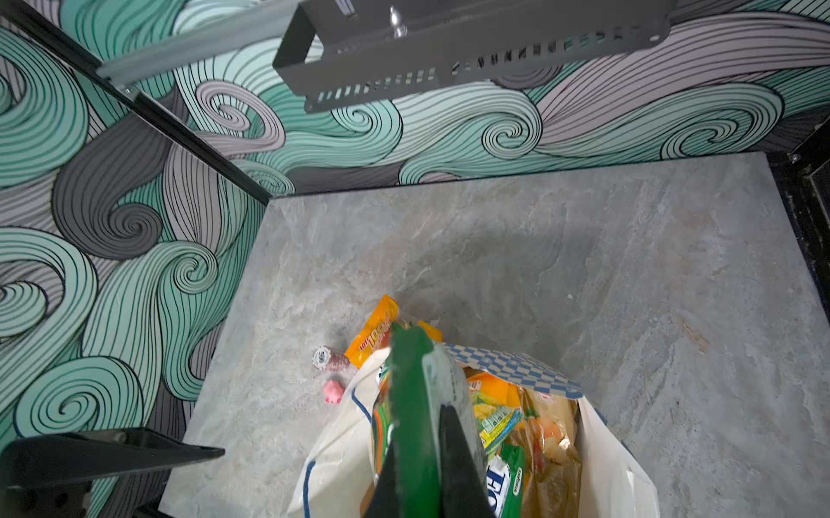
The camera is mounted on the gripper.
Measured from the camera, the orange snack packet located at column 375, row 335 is 20.5 inches away.
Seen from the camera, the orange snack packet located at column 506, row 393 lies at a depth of 15.4 inches.
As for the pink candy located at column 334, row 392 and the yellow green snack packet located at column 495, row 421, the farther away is the pink candy.
